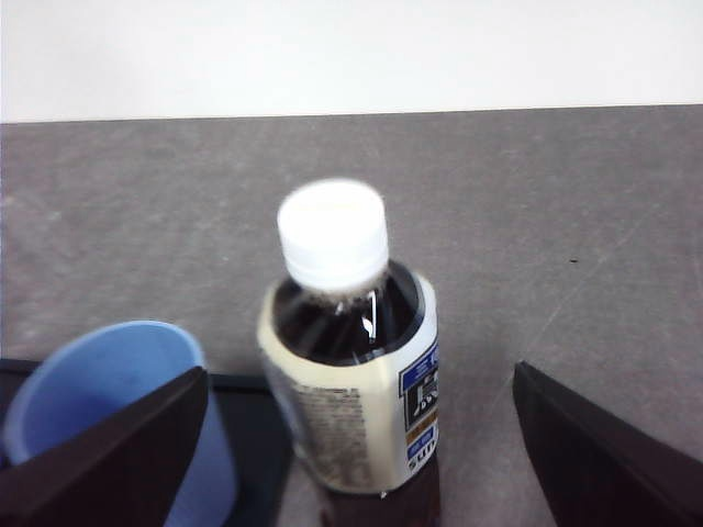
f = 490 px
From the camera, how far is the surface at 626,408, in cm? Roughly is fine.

31 cm

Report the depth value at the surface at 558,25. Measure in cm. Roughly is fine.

55 cm

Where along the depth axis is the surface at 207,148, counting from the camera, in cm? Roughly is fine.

60 cm

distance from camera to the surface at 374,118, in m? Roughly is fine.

0.63 m

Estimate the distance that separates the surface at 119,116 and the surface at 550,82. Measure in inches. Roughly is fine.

22 in

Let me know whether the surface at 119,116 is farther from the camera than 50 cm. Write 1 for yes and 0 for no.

1

